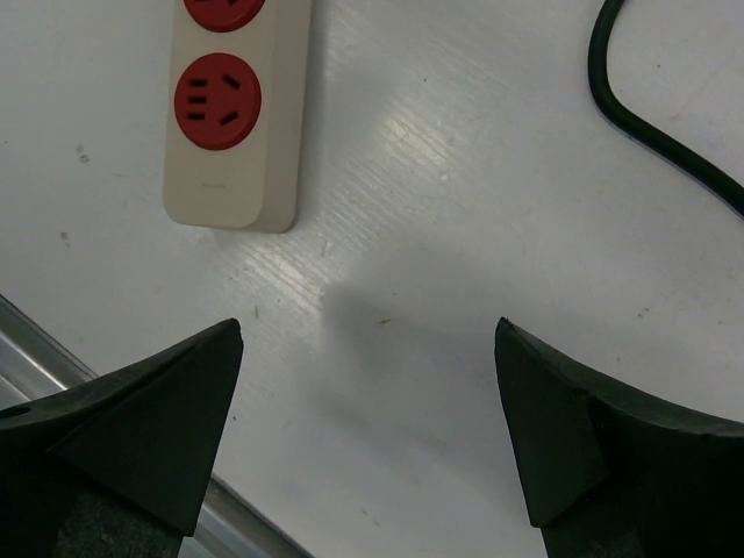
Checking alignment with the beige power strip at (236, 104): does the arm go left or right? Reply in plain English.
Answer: Compared with the jaws, the beige power strip at (236, 104) is off to the left.
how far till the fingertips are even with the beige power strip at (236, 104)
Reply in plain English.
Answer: To be level with the beige power strip at (236, 104), the gripper must still advance 78 millimetres.
